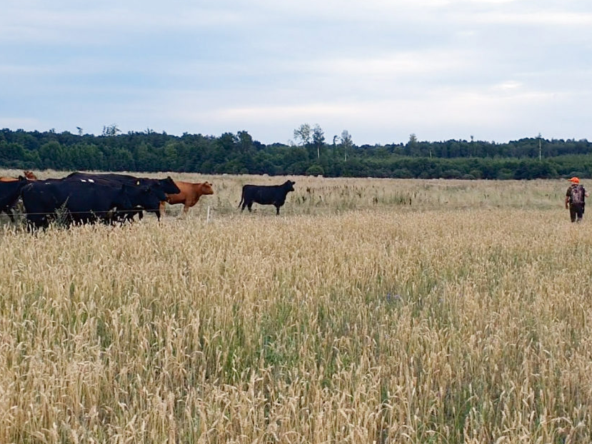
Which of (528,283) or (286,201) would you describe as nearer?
(528,283)

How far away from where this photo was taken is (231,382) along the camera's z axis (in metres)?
4.22

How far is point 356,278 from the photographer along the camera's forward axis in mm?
7508

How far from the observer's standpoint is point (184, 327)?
15.5 ft

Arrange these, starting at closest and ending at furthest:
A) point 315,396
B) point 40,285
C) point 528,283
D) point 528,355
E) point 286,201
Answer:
point 315,396 → point 528,355 → point 40,285 → point 528,283 → point 286,201

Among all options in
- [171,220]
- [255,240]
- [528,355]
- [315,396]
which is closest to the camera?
[315,396]

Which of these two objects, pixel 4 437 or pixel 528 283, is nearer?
pixel 4 437

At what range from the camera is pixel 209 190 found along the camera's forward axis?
23150 millimetres

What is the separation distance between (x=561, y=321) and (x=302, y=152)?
2738 inches

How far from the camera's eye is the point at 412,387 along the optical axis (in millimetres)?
3722

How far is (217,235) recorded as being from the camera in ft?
32.6

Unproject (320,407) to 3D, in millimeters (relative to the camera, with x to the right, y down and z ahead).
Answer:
(143, 1105, 3457)

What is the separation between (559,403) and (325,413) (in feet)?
5.54

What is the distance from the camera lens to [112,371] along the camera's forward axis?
395 cm

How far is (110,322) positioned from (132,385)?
147 centimetres

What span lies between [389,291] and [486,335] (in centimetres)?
204

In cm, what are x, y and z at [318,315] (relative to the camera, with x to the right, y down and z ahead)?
(22, 92, 573)

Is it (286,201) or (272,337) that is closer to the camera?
(272,337)

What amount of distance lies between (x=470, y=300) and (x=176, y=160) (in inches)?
2562

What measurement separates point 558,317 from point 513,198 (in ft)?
89.6

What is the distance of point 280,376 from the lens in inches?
168

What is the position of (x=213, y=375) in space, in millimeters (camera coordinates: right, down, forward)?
(-607, 1126, 4239)

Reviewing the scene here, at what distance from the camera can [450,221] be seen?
15712 millimetres
